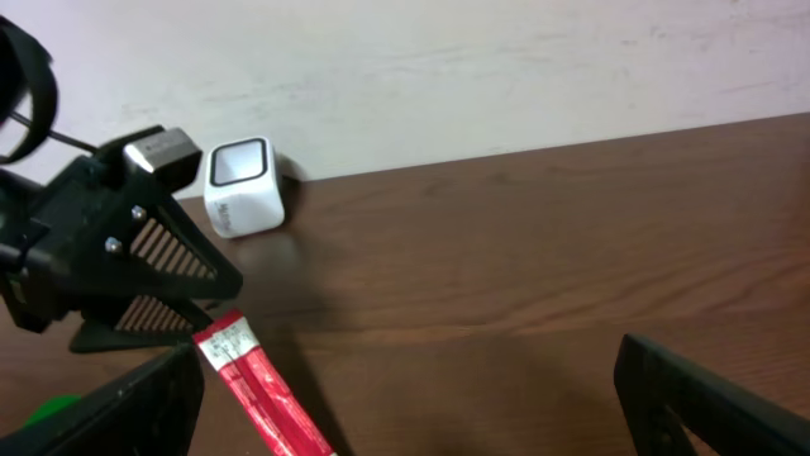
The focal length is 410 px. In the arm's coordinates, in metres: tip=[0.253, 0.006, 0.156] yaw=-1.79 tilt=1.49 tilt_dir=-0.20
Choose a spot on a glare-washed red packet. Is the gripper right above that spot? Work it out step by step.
Glare-washed red packet: at (229, 346)
Spot straight below the gripper: below the image
Error right in the image ≈ -0.124 m
Error up in the image ≈ 0.117 m
Image right, in the arm's axes = (cos(yaw), sin(yaw)) = (cos(-1.79), sin(-1.79)) = (-0.217, -0.976)
Image up, in the arm's axes = (-sin(yaw), cos(yaw)) = (0.976, -0.217)
Move = error right × image right + error up × image up = -0.124 × (-0.217, -0.976) + 0.117 × (0.976, -0.217) = (0.141, 0.096) m
Target = tip + move = (0.253, 0.006) + (0.141, 0.096) = (0.394, 0.102) m
Length of the move = √(0.141² + 0.096²) = 0.171 m
Lined up (within 0.02 m)? 0.171 ≥ 0.02, so no
